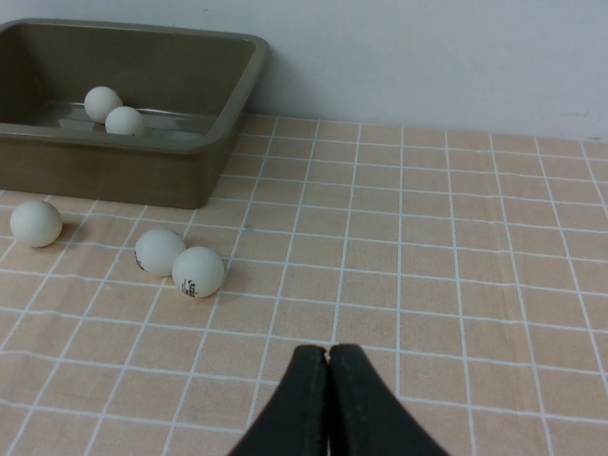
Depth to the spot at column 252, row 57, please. Looking through the camera, the spot at column 252, row 57 is about 58.4 cm away.
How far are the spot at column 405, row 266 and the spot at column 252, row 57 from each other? The direct distance between the spot at column 405, row 266 and the spot at column 252, row 57 works out to 26.5 cm.
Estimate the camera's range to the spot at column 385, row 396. The scene depth at the spot at column 385, row 396 is 9.1 cm.
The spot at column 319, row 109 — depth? Seen from the camera, the spot at column 319, row 109 lies at a depth of 66.5 cm.
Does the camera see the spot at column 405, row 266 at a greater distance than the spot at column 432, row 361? yes
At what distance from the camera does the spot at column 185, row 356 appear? The camera sees the spot at column 185, row 356 at a depth of 41.8 cm.
